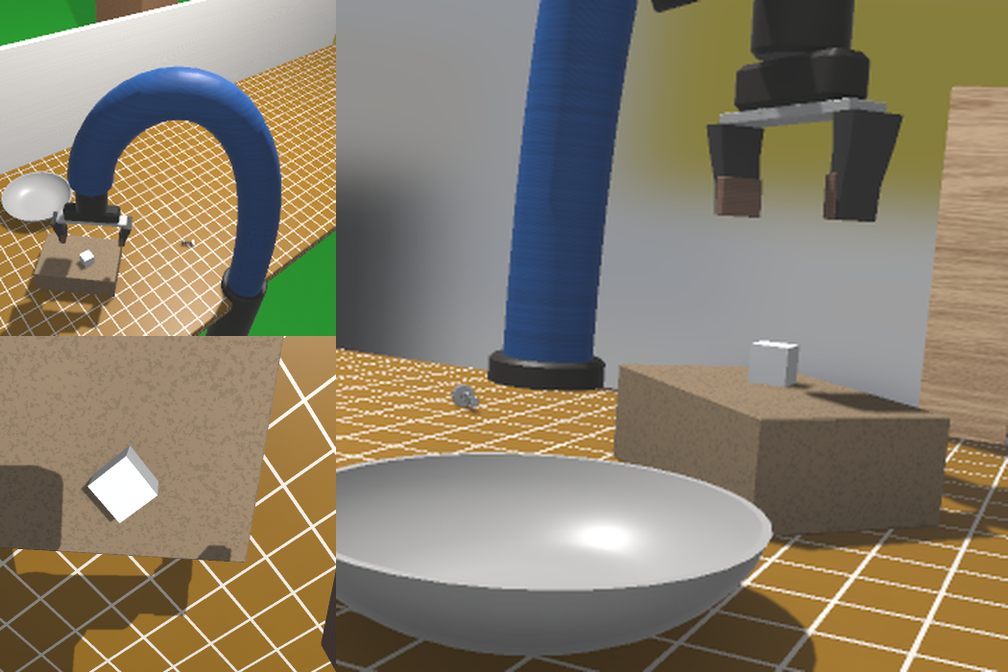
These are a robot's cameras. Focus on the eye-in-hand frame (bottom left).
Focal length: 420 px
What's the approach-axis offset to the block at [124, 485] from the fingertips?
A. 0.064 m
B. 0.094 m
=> A.
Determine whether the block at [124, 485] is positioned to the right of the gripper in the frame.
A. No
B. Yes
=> A.
